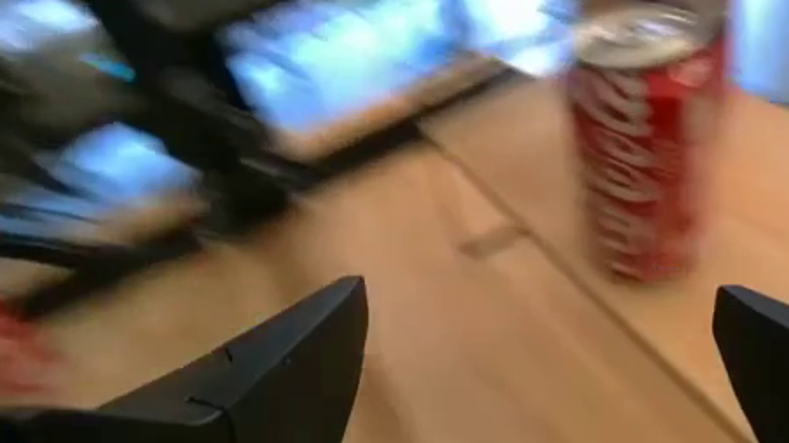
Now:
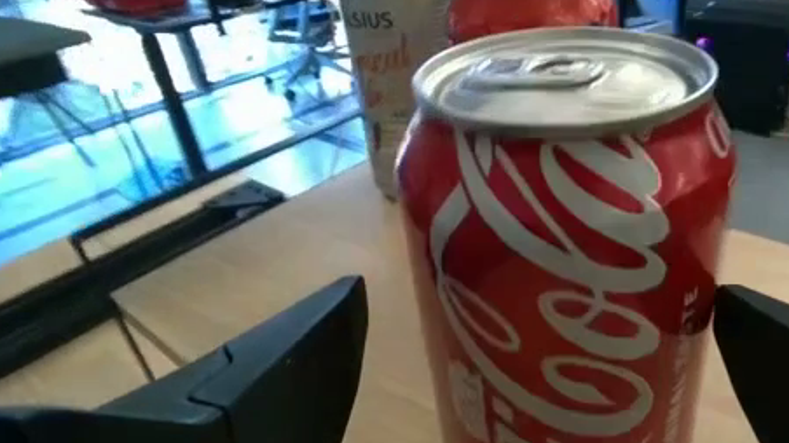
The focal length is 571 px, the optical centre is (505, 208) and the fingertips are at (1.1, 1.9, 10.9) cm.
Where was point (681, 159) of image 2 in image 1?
[660, 83]
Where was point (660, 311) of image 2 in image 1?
[651, 145]
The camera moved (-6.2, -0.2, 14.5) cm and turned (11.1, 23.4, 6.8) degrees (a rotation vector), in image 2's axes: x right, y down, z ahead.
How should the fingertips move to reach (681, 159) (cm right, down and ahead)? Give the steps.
In image 1: (660, 83)
Lens distortion: small
Corrected for the turn = (660, 83) rotated by (-11.1, -23.4, -6.8) degrees = (413, 195)
Shift in x = 413 - 681 = -268 px
Pixels from centre = 413 - 505 = -92 px
Depth = (focal length * move right - pixels from centre * move ahead) / shift = (571 * (-6.2) - (-92) * 14.5) / (-268) = (-3540.2 - (-1334)) / (-268) = -2206.2 / (-268) = 8.2 cm
Right of the camera = (x - centre x) * depth / focal length = (681 - 505) * 8.2 / 571 = 2.5 cm
Down from the camera = (y - centre y) * depth / focal length = (159 - 208) * 8.2 / 571 = -0.7 cm
From the fingertips = (right, down, depth) - fingertips = (2.5, -0.7, 8.2) - (1.1, 1.9, 10.9) = (1.4, -2.6, -2.7) cm
Between the fingers? no
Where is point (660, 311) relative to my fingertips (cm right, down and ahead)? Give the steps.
In image 1: (651, 145)
Lens distortion: small
Corrected for the turn = (651, 145) rotated by (-11.1, -23.4, -6.8) degrees = (412, 255)
Shift in x = 412 - 660 = -248 px
Pixels from centre = 412 - 505 = -93 px
Depth = (focal length * move right - pixels from centre * move ahead) / shift = (571 * (-6.2) - (-93) * 14.5) / (-248) = (-3540.2 - (-1348.5)) / (-248) = -2191.7 / (-248) = 8.8 cm
Right of the camera = (x - centre x) * depth / focal length = (660 - 505) * 8.8 / 571 = 2.4 cm
Down from the camera = (y - centre y) * depth / focal length = (311 - 208) * 8.8 / 571 = 1.6 cm
From the fingertips = (right, down, depth) - fingertips = (2.4, 1.6, 8.8) - (1.1, 1.9, 10.9) = (1.3, -0.3, -2.1) cm
Between the fingers? yes
